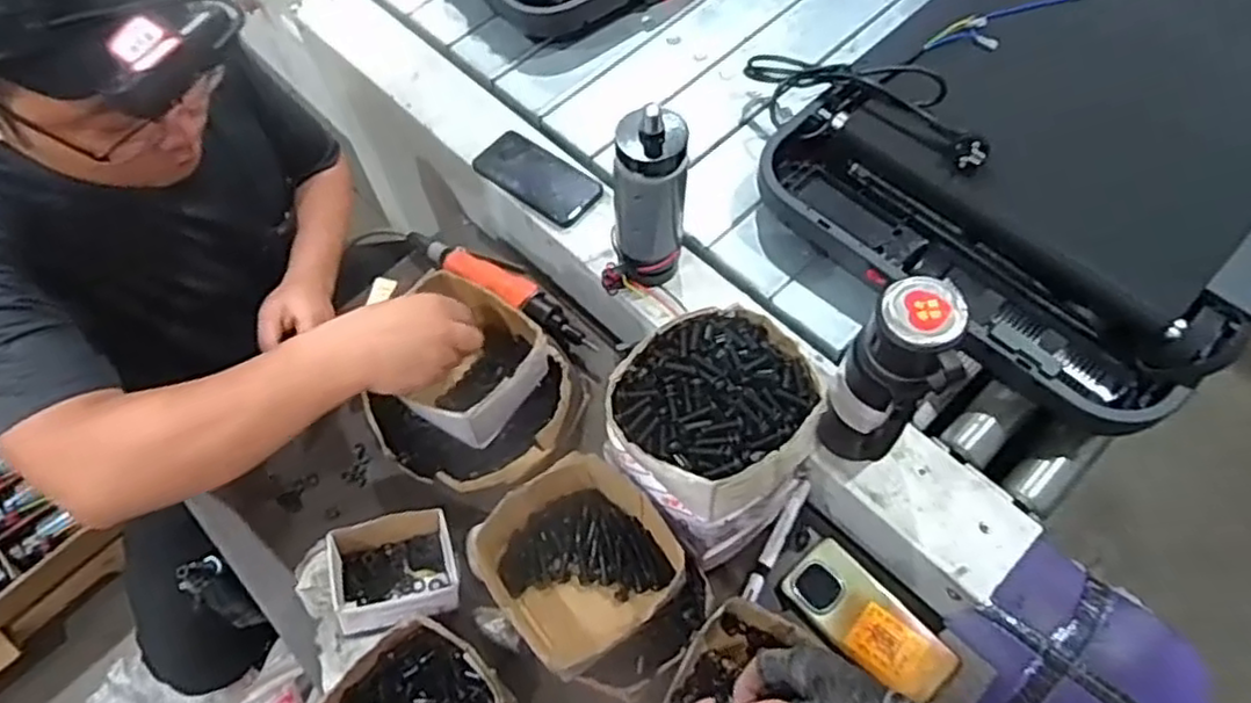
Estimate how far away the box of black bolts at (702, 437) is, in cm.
68.8
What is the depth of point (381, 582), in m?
0.750
